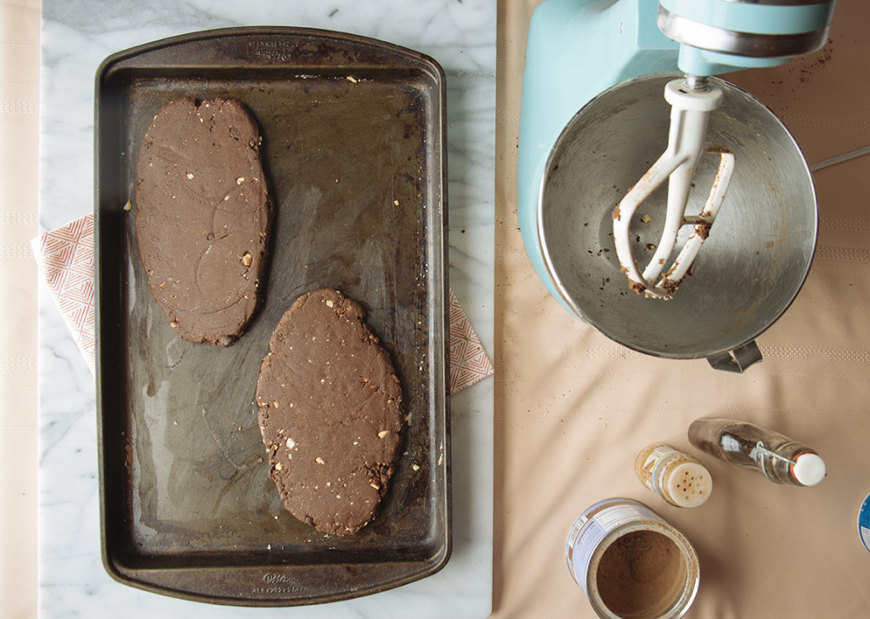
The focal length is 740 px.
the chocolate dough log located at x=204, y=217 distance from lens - 62.1 cm
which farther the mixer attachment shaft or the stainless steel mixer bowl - the stainless steel mixer bowl
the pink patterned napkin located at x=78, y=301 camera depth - 64.0 cm
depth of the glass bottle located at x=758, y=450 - 61.1 cm
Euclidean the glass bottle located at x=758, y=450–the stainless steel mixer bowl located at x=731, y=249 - 17.5 cm
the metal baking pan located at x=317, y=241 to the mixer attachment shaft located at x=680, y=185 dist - 30.3 cm
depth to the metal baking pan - 63.0 cm
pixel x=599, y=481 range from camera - 66.5 cm
